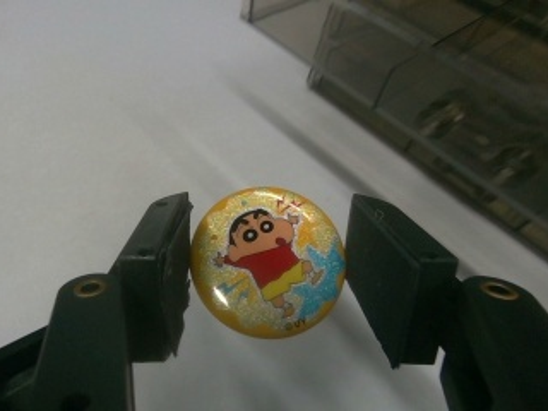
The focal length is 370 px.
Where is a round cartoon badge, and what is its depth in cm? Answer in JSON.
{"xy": [266, 259], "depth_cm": 8.6}
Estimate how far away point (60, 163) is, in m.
0.192
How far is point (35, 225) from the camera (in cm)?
16.9
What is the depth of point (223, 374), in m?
0.139
